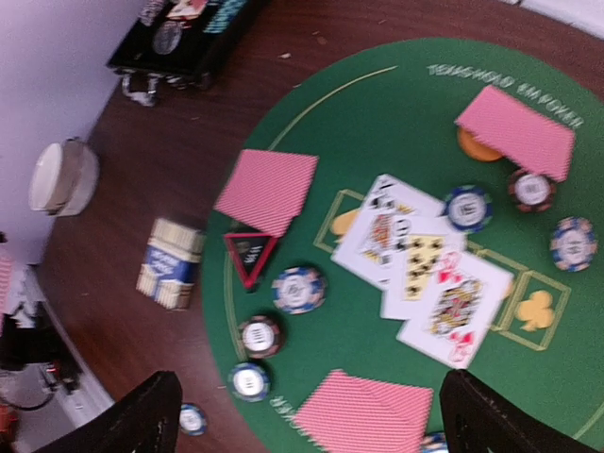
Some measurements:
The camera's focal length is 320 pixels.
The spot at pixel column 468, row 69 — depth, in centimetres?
27.0
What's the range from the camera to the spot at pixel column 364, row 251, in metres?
0.273
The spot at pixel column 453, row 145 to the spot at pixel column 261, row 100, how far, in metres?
0.218
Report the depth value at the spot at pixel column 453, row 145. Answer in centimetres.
26.3
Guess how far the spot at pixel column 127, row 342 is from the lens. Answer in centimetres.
35.6
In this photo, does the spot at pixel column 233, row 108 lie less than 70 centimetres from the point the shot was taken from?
Yes
